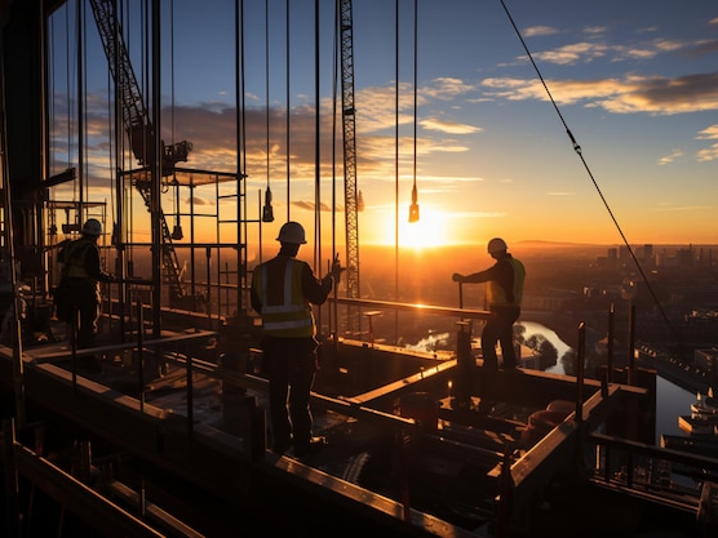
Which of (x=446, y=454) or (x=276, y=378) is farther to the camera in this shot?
(x=446, y=454)

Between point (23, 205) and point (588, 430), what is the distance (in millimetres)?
17625

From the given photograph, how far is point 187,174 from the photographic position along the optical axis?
51.0ft

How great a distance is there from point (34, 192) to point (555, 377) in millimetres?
18338

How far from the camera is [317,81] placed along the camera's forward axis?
9.95 m

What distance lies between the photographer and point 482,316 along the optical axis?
9.19m

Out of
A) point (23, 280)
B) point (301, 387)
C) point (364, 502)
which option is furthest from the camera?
point (23, 280)

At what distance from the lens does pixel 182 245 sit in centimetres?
1340

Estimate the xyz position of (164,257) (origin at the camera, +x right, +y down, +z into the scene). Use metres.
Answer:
(-11.22, -0.67, 31.18)

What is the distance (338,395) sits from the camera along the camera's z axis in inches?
400

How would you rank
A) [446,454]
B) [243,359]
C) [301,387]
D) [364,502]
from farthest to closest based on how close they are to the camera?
[243,359] → [446,454] → [301,387] → [364,502]

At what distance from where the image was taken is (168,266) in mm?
28212

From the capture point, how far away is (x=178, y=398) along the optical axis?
8.36 m

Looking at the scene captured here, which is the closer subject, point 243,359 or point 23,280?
point 243,359

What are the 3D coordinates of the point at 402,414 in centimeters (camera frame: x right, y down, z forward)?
(60, 203, 749)

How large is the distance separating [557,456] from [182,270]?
2085 centimetres

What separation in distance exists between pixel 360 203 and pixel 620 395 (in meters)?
58.0

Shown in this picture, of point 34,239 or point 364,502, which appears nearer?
point 364,502

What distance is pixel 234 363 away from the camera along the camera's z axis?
8.99 meters

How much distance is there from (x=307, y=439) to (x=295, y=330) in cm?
117

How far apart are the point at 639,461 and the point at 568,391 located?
55.0m

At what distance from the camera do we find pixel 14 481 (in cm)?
543

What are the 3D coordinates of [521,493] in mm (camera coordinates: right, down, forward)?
(1438, 1994, 4785)
